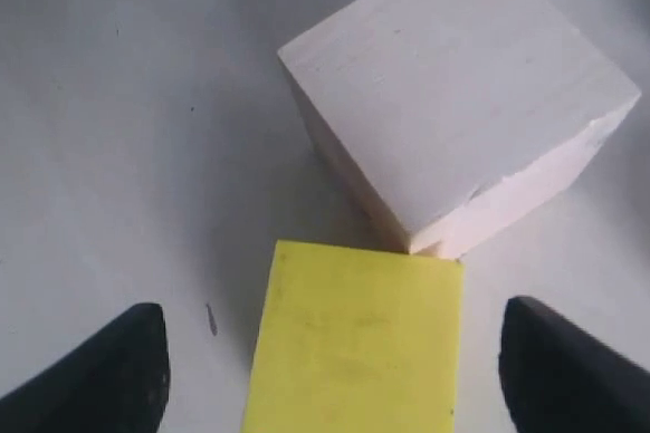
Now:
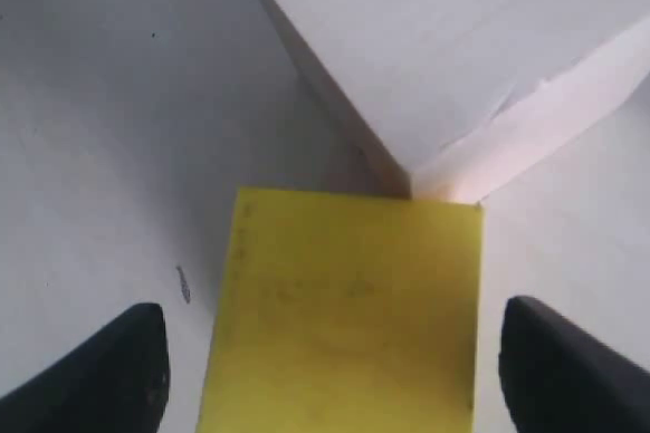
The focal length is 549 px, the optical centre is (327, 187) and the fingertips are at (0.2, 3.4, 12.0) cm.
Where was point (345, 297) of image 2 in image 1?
[359, 327]
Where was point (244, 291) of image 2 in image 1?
[281, 320]
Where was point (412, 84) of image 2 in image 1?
[414, 172]
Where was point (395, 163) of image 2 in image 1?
[400, 227]
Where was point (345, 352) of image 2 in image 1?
[358, 370]
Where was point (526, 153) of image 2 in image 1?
[495, 223]
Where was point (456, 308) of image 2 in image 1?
[442, 338]
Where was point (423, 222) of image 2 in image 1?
[419, 272]
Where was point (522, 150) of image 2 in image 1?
[491, 220]
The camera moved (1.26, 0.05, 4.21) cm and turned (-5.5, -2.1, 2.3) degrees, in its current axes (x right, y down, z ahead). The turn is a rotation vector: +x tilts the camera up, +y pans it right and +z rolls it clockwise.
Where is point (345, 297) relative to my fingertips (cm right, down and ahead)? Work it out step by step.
Match in image 1: (359, 327)
Lens distortion: small
With the camera's turn undone = (359, 327) rotated by (5.5, 2.1, -2.3) degrees = (383, 271)
Parallax in x = 383 − 345 = 38 px
Pixels from centre = 383 − 327 = 56 px
Depth = (focal length × move right − pixels from centre × move ahead) ÷ parallax = (549 × 1.26 − 56 × 4.21) ÷ 38 = (691.74 − 235.76) ÷ 38 = 455.98 ÷ 38 = 12.0 cm
Right of the camera = (x − centre x) × depth ÷ focal length = (345 − 327) × 12.0 ÷ 549 = 0.4 cm
Down from the camera = (y − centre y) × depth ÷ focal length = (297 − 187) × 12.0 ÷ 549 = 2.4 cm
Offset = (right, down, depth) − fingertips = (0.4, 2.4, 12.0) − (0.2, 3.4, 12.0) = (0.2, -1.0, 0.0) cm
Between the fingers? yes
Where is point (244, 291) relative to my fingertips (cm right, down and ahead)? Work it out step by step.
Match in image 1: (281, 320)
Lens distortion: small
With the camera's turn undone = (281, 320) rotated by (5.5, 2.1, -2.3) degrees = (306, 266)
Parallax in x = 306 − 244 = 62 px
Pixels from centre = 306 − 327 = -21 px
Depth = (focal length × move right − pixels from centre × move ahead) ÷ parallax = (549 × 1.26 − (-21) × 4.21) ÷ 62 = (691.74 − (-88.41)) ÷ 62 = 780.15 ÷ 62 = 12.6 cm
Right of the camera = (x − centre x) × depth ÷ focal length = (244 − 327) × 12.6 ÷ 549 = -1.9 cm
Down from the camera = (y − centre y) × depth ÷ focal length = (291 − 187) × 12.6 ÷ 549 = 2.4 cm
Offset = (right, down, depth) − fingertips = (-1.9, 2.4, 12.6) − (0.2, 3.4, 12.0) = (-2.1, -1.0, 0.6) cm
Between the fingers? maybe
